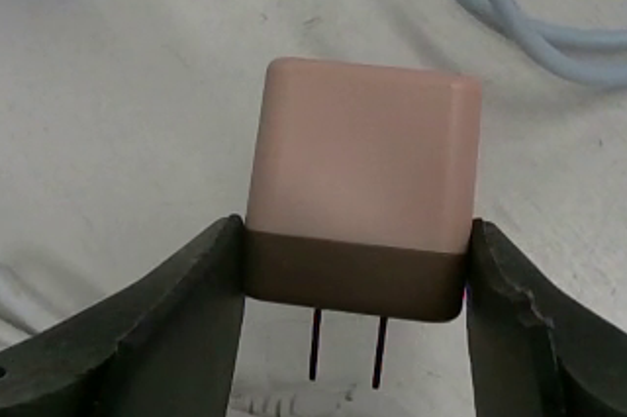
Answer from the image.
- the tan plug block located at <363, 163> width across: 3.9 cm
